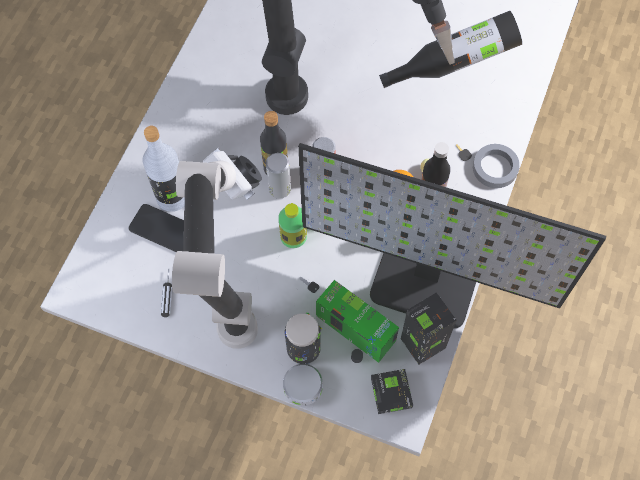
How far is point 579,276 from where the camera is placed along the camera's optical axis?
6.004 feet

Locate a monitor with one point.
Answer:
[440, 236]

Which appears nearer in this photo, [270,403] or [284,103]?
[284,103]

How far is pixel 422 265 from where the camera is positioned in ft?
6.77

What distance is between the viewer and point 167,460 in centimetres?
269.2

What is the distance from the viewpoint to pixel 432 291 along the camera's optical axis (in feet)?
6.93

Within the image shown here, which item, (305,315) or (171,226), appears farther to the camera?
(171,226)

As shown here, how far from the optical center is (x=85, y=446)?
2710 mm

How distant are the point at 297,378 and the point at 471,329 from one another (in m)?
0.98

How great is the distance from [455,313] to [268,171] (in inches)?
20.63

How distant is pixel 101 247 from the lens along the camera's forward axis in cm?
217.1

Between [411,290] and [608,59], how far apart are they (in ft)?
5.13

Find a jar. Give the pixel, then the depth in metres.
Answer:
(303, 338), 1.936 metres

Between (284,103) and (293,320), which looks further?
(284,103)

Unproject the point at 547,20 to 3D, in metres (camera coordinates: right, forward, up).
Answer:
(0.587, 2.426, 0.566)

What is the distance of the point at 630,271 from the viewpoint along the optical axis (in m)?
2.92

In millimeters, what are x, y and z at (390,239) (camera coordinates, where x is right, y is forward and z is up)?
(148, 1974, 1)

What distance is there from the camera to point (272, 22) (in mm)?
2019

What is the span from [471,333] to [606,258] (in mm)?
502
